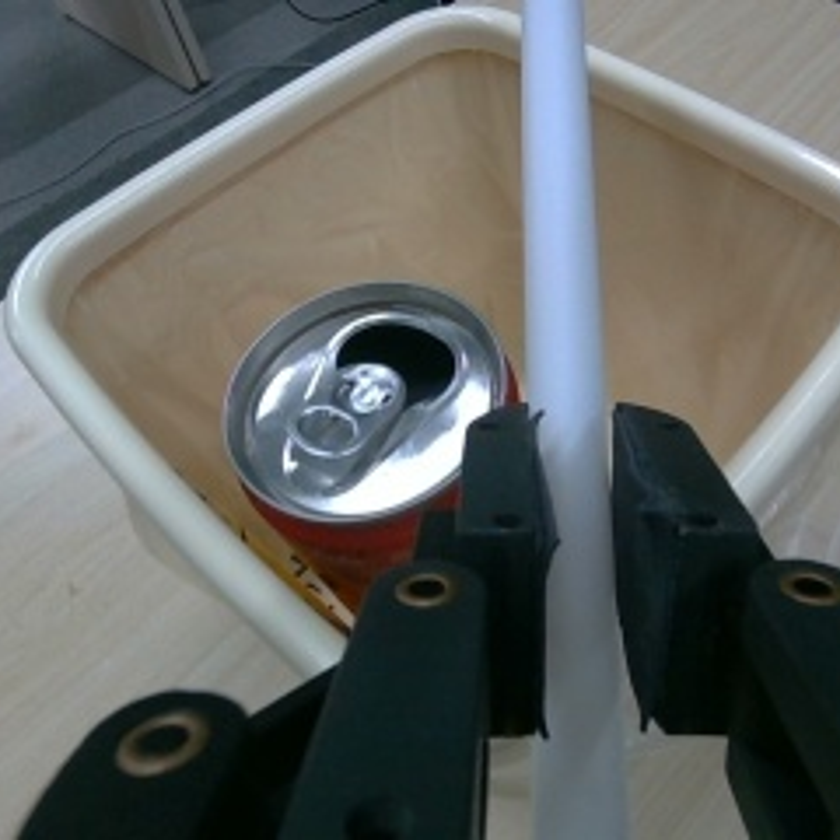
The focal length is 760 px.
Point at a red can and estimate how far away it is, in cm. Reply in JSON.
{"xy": [369, 376], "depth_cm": 14.6}
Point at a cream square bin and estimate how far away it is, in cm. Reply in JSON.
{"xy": [351, 187], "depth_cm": 22.8}
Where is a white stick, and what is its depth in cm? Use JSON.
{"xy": [579, 761], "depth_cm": 9.0}
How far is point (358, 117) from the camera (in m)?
0.216
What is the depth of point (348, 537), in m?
0.132
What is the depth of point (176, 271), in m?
0.199
